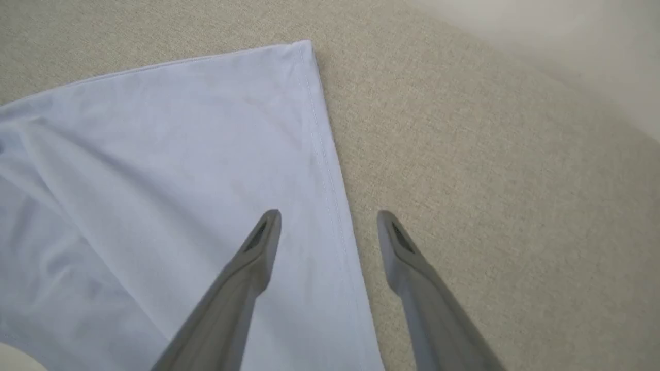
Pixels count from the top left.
[INFO] camera proximity the spot at pixel (x=586, y=106) vs the spot at pixel (x=544, y=66): spot at pixel (x=586, y=106)
[INFO] the spot at pixel (x=527, y=211) depth value (cm): 21
[INFO] the spot at pixel (x=148, y=86) depth from viewpoint (cm): 22
[INFO] range to the spot at pixel (x=574, y=226) (cm): 21
[INFO] estimated depth of the spot at pixel (x=581, y=250) (cm): 21
[INFO] the spot at pixel (x=452, y=161) distance to camera (cm): 22
[INFO] distance the spot at pixel (x=148, y=86) to the spot at pixel (x=452, y=161) (cm): 27
